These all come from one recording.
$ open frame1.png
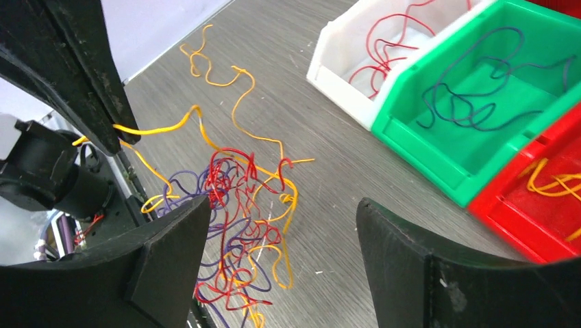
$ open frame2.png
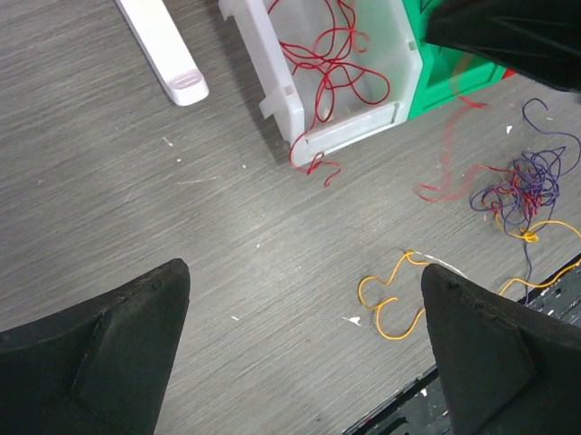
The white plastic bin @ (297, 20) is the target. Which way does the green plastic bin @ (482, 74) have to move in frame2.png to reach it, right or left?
left
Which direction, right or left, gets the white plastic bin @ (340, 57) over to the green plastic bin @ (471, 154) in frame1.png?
right
